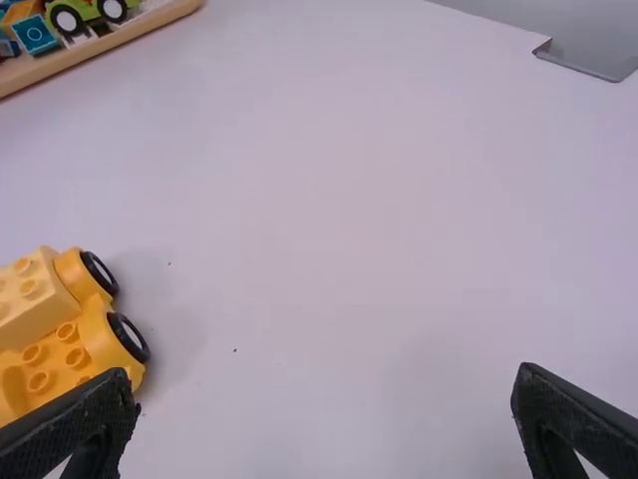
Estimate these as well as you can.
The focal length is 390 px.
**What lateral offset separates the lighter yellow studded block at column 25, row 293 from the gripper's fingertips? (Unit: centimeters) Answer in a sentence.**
The left/right gap between the gripper fingers and the lighter yellow studded block at column 25, row 293 measures 12.9 centimeters left.

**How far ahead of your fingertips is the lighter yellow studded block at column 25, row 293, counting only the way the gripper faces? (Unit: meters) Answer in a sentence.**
Along the gripper's pointing direction, the lighter yellow studded block at column 25, row 293 lies ahead of the fingertips by 0.071 meters.

